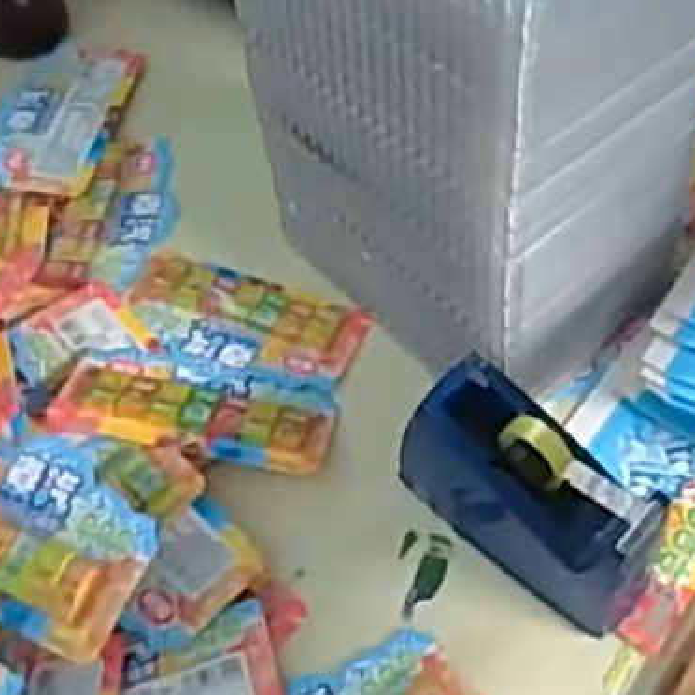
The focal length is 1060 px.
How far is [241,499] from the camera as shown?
0.60 m

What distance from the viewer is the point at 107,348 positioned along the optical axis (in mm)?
639

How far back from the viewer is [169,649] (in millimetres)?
544

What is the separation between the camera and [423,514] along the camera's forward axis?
0.59 meters

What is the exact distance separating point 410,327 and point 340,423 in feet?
0.22

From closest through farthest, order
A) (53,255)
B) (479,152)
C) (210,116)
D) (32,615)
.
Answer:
(479,152)
(32,615)
(53,255)
(210,116)

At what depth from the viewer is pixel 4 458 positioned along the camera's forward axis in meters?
0.55

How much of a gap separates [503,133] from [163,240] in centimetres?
33.6

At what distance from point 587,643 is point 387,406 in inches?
6.63

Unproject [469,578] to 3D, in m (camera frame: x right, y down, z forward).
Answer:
(0.065, 0.118, 0.569)

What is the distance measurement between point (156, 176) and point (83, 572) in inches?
12.25

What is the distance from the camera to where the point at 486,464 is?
0.52 m

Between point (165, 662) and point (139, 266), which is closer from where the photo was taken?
point (165, 662)

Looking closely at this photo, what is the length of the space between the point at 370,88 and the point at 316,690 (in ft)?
0.94

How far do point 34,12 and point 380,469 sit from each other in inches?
16.52

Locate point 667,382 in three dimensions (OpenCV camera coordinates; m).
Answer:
(0.179, 0.020, 0.583)

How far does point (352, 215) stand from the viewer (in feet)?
1.90

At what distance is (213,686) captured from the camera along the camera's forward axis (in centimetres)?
53.8

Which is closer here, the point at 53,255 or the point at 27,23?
the point at 53,255

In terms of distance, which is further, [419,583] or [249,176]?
[249,176]

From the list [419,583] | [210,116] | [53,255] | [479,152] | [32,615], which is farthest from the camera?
[210,116]

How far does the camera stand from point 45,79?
77.0 centimetres

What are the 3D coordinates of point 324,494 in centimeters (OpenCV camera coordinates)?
(-1.1, 7.7, 59.7)
